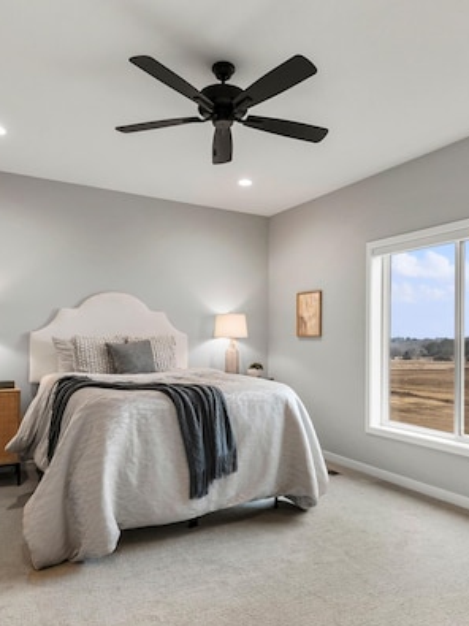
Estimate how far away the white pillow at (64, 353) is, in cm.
447.3
